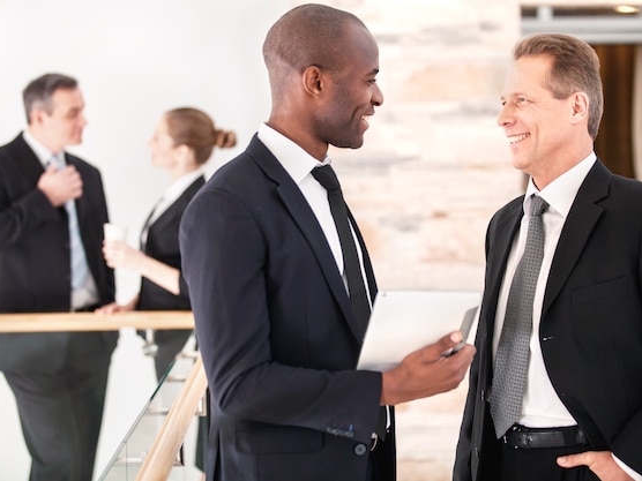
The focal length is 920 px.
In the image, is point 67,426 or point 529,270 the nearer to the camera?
point 529,270

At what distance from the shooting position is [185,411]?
258cm

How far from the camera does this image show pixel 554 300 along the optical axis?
2.08m

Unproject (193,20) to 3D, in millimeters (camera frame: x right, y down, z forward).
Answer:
(-649, -1123, 4693)

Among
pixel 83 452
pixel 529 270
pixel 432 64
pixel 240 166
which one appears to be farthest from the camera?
pixel 432 64

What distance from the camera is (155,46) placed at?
15.4 feet

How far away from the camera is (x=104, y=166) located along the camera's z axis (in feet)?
15.4

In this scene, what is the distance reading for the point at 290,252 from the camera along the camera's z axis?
5.74ft

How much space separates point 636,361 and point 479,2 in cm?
295

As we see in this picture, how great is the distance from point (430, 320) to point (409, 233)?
293 centimetres

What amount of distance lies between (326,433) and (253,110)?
3.09 meters

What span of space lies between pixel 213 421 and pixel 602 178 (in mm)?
1062

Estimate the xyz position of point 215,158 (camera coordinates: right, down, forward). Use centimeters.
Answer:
(-54, -42, 468)

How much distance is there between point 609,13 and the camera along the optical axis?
16.2ft

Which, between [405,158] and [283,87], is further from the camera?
[405,158]

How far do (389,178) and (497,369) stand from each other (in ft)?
8.16

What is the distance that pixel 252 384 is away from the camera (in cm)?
167

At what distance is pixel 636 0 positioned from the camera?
4.82 metres

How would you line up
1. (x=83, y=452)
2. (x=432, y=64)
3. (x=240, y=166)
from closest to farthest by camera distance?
1. (x=240, y=166)
2. (x=83, y=452)
3. (x=432, y=64)

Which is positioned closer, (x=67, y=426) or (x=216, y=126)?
(x=67, y=426)

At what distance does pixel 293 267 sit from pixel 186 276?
210 mm

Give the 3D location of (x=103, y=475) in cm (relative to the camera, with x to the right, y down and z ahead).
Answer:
(-48, 52, 204)

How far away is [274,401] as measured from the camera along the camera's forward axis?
5.52 ft
